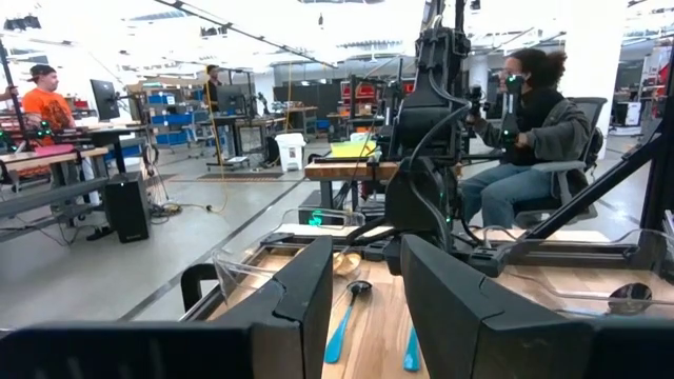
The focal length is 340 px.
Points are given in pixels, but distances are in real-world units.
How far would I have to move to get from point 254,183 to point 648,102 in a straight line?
5.8 m
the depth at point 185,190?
4.9 m
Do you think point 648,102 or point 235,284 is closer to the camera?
point 235,284
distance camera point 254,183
5.0 m
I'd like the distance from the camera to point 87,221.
3.7 m
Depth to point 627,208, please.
3.1 m
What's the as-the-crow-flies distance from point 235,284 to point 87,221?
4.1 m
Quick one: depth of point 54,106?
3.5 m
